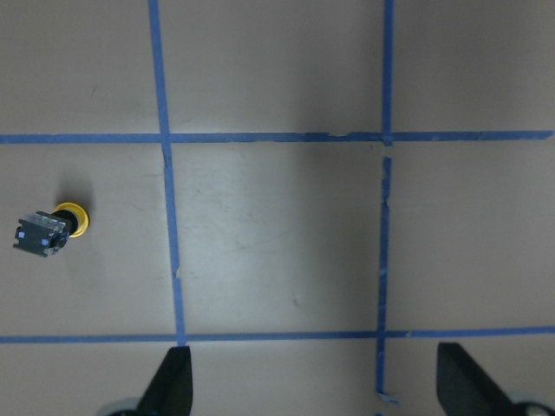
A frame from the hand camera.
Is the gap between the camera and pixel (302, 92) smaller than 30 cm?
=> No
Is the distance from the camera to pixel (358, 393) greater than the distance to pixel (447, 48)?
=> Yes
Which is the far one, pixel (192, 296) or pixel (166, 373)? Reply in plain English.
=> Of pixel (192, 296) and pixel (166, 373), the one sitting further away is pixel (192, 296).
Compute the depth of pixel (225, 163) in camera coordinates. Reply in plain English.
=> Measured from the camera, pixel (225, 163) is 44.3 cm away.
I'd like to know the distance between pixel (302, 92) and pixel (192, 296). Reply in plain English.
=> The actual distance between pixel (302, 92) and pixel (192, 296) is close to 26.5 cm.
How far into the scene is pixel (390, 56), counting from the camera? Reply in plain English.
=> The estimated depth of pixel (390, 56) from the camera is 42.3 cm.
